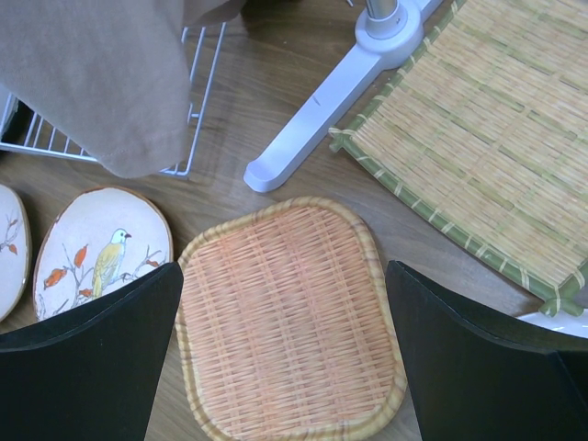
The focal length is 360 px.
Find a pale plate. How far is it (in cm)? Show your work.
Pixel: (15, 236)
Opposite edges: (15, 193), (15, 305)
Apparent size = 305 - 193 = 112 px
Real size ~ 14.0 cm
Depth = focal length * real size / apparent size = 360 * 14.0 / 112 = 45.0 cm
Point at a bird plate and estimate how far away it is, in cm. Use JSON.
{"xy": [111, 238], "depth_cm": 40.4}
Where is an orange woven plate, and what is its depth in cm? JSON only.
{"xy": [288, 344], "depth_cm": 31.4}
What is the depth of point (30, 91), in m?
0.173
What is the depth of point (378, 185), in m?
0.316
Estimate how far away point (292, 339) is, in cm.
31.3
